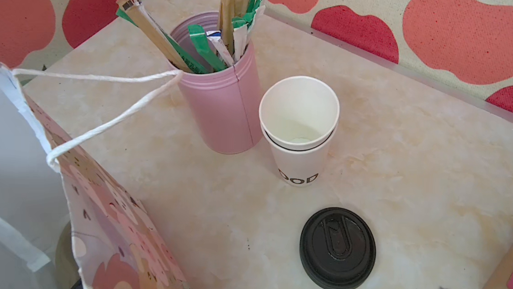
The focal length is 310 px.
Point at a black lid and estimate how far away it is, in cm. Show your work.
Position in the image: (337, 243)
Edges: (299, 249), (375, 249)
Apparent size = 375 - 299 = 76 px
Real size ≈ 8.8 cm
Distance = focal length · real size / apparent size = 310 · 8.8 / 76 = 35.9 cm
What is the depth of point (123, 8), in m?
0.308
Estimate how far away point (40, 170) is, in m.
0.295
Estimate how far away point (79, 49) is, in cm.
60.5
